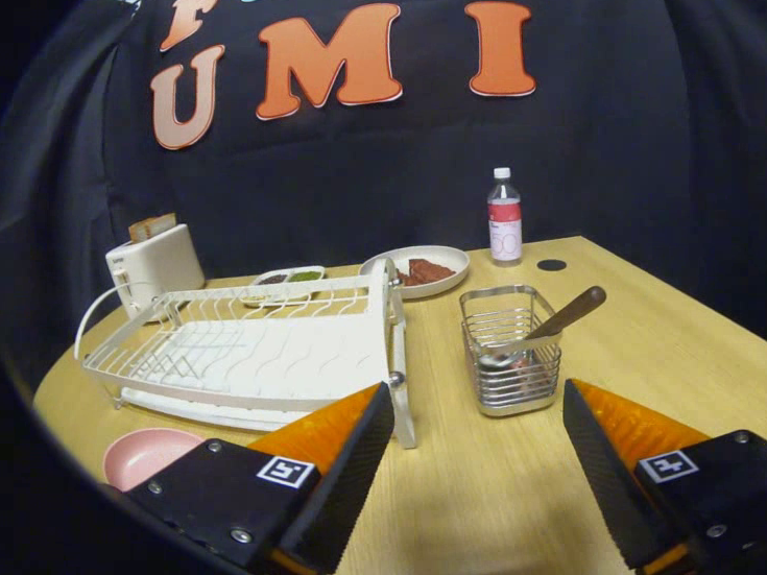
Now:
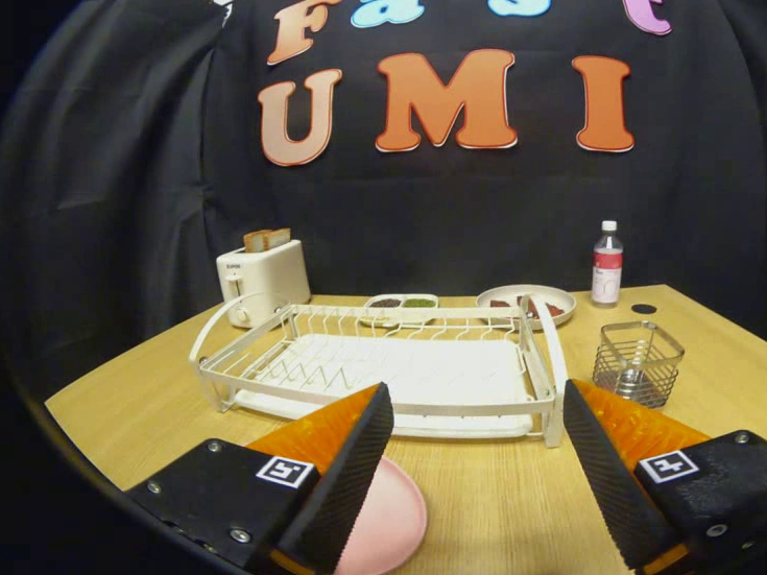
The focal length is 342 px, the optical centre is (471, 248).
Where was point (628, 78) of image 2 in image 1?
[529, 21]
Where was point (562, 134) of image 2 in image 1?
[454, 81]
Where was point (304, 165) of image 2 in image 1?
[191, 146]
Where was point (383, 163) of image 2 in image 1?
[266, 132]
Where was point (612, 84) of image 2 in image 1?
[509, 27]
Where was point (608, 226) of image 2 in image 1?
[501, 174]
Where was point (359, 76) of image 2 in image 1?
[242, 48]
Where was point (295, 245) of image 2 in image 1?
[180, 230]
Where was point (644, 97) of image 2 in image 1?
[547, 40]
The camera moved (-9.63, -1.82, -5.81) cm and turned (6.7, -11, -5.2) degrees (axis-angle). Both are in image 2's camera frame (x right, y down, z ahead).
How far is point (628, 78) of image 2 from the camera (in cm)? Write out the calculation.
Match in image 1: (529, 21)
Lens distortion: too large to triangulate
Depth by eye ≈ 72.1 cm
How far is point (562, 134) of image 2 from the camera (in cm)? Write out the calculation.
Match in image 1: (454, 81)
Lens distortion: too large to triangulate
Depth by eye ≈ 76.8 cm
